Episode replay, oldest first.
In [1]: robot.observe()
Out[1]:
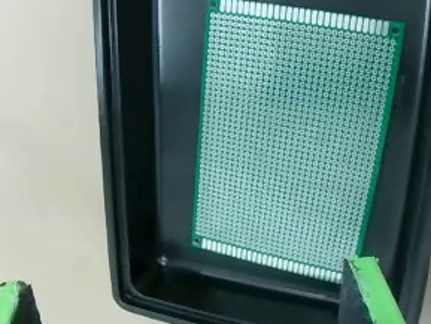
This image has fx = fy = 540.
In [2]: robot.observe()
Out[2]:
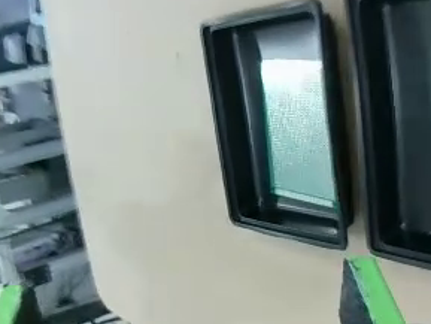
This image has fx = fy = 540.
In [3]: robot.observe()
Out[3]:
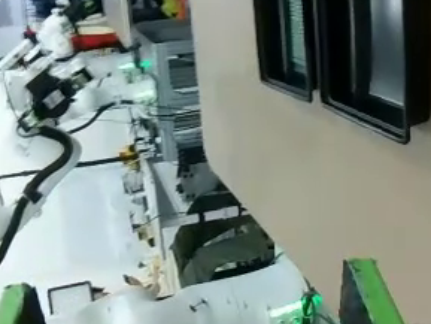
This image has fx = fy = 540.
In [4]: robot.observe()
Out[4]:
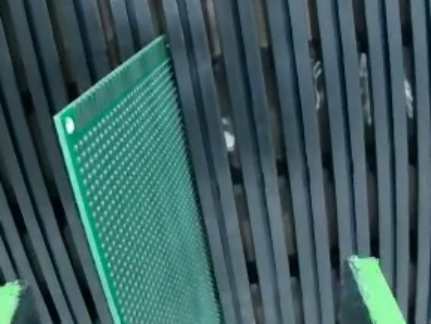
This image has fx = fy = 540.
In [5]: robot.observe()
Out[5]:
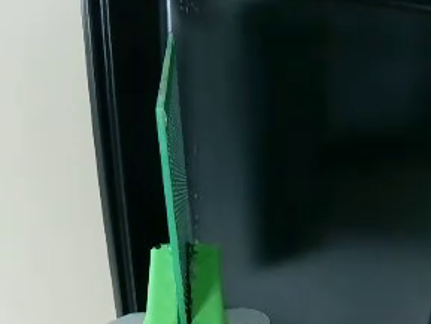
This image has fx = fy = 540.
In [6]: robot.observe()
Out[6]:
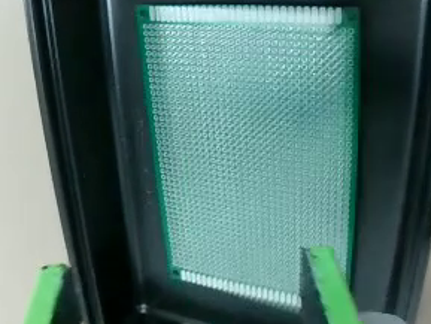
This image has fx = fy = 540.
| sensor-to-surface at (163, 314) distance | 249mm |
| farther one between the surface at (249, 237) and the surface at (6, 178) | the surface at (6, 178) |
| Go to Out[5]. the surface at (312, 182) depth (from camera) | 182mm |
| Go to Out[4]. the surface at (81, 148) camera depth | 105mm |
